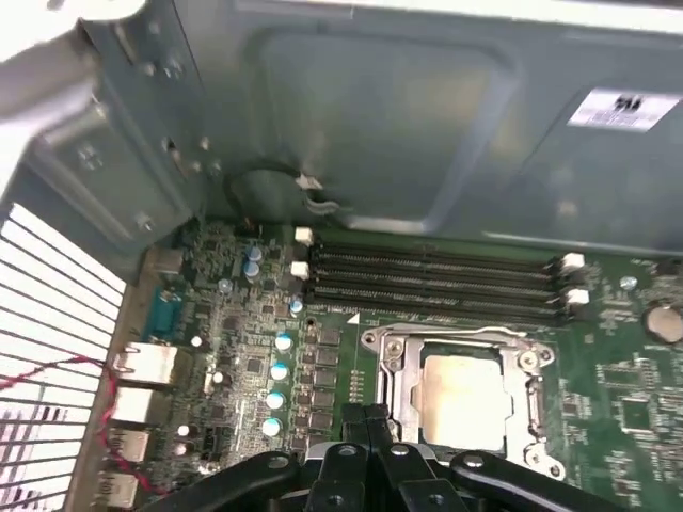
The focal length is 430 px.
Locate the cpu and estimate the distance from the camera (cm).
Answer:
[461,398], 20.7 cm

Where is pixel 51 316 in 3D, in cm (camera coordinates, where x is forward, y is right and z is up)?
(14.6, -10.0, -1.9)

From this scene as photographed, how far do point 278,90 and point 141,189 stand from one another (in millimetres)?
64

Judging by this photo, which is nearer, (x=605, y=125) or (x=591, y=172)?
(x=605, y=125)

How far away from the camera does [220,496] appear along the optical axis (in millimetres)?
94

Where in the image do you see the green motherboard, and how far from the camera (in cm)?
(619, 373), 22.1 cm

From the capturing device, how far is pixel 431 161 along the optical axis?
188mm

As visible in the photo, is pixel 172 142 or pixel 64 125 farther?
pixel 172 142

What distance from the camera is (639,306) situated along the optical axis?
0.773 feet

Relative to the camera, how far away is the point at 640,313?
0.768 feet

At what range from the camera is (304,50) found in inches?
5.45

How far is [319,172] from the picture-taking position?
0.20 m

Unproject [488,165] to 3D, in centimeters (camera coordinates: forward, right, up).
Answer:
(18.5, 6.5, 4.2)

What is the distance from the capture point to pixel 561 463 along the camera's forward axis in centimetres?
20.5

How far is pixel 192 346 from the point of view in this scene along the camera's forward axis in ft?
0.72

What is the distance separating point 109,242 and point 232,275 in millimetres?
74

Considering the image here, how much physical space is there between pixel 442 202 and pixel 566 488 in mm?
147

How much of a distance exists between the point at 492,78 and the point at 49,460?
0.676ft

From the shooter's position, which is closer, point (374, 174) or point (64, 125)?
point (64, 125)
